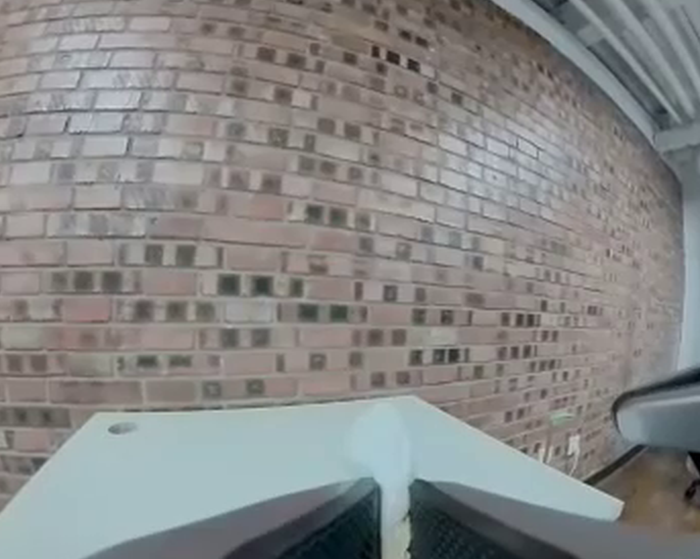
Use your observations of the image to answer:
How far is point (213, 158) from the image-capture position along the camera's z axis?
2.230 feet

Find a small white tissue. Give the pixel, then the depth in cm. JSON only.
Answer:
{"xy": [386, 513], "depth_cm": 9.1}

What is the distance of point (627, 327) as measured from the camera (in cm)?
130.9

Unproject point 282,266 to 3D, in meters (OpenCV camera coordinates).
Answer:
(-0.157, -0.032, 0.722)

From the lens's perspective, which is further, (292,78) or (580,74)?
(580,74)

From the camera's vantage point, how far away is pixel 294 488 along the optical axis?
0.363 m

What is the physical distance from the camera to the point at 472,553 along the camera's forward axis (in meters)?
0.056

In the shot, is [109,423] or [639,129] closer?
[109,423]

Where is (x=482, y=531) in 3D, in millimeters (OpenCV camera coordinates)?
(32, 62, 56)

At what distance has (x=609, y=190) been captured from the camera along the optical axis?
50.09 inches

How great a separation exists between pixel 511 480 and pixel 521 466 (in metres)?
0.056

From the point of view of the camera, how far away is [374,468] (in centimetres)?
10.0

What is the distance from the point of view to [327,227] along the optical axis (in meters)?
0.763

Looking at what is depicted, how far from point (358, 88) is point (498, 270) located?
0.702 m

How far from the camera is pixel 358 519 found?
80mm

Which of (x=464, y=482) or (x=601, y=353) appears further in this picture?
(x=601, y=353)

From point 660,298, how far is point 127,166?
9.214ft

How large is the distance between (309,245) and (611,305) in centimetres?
150.3
